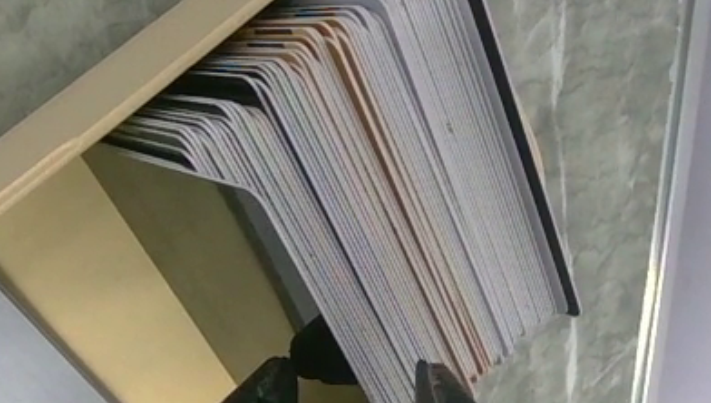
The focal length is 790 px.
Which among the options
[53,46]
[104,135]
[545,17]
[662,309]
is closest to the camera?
[104,135]

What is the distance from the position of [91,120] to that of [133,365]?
7.7cm

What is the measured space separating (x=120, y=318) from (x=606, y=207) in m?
0.172

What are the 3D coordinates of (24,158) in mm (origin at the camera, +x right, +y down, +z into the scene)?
(-56, -7, 137)

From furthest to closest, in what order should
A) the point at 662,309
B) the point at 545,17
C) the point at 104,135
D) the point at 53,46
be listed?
1. the point at 662,309
2. the point at 545,17
3. the point at 53,46
4. the point at 104,135

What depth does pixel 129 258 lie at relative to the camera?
0.184 metres

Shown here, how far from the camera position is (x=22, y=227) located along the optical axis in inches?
6.70

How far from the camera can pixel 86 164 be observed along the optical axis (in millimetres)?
174

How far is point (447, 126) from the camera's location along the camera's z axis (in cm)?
15.2

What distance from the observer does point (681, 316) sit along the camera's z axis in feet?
1.176

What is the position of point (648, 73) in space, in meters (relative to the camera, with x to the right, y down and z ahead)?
(0.101, -0.044, 0.273)

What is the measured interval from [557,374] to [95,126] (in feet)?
0.671

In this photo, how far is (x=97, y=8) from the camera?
17.2 centimetres

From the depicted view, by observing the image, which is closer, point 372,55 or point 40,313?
point 372,55

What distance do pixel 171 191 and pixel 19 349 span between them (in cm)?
5.8

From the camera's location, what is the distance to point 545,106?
0.249 m

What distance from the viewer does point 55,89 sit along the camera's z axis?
170 mm

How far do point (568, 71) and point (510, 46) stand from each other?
0.027m

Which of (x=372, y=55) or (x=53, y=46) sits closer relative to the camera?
(x=372, y=55)

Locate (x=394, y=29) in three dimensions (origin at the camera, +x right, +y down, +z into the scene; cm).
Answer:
(0.7, -3.0, 14.2)

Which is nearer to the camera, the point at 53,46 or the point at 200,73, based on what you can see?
the point at 200,73

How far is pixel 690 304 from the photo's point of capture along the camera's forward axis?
1.160 ft

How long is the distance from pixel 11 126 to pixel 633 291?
225 mm
